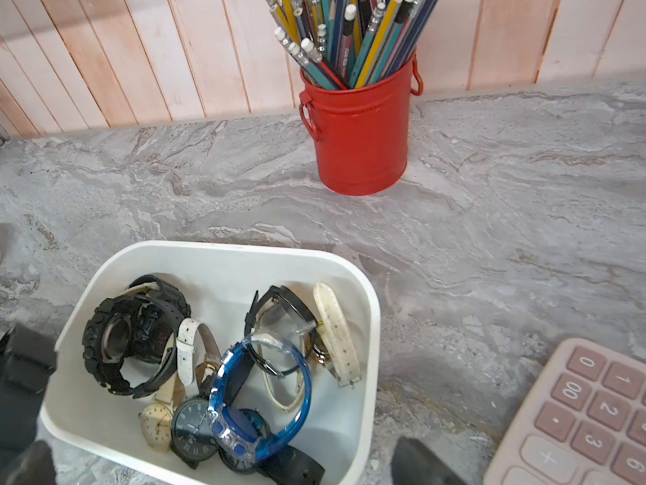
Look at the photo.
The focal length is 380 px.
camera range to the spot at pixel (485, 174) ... 41.3 centimeters
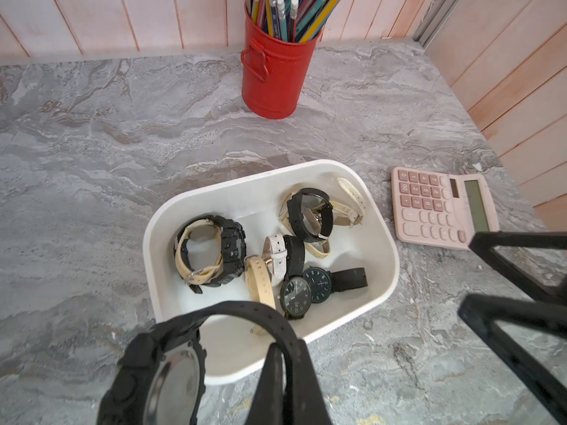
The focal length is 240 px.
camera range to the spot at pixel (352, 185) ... 28.5 centimeters
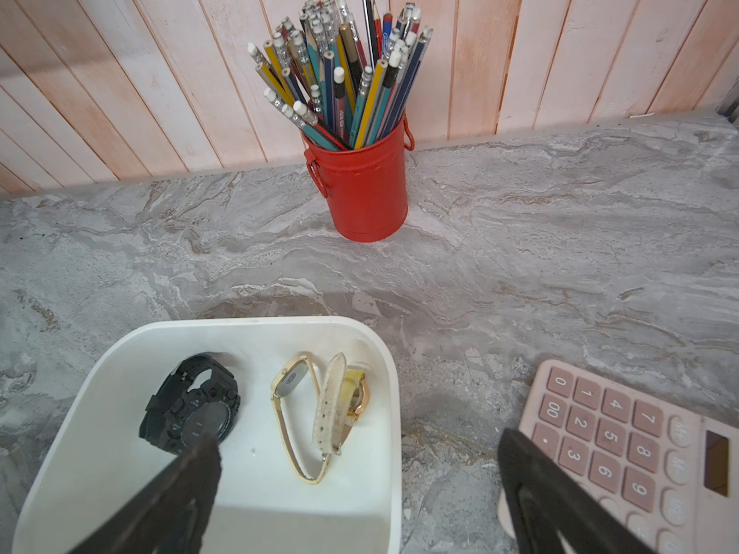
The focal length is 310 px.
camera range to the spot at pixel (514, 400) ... 24.9 centimeters
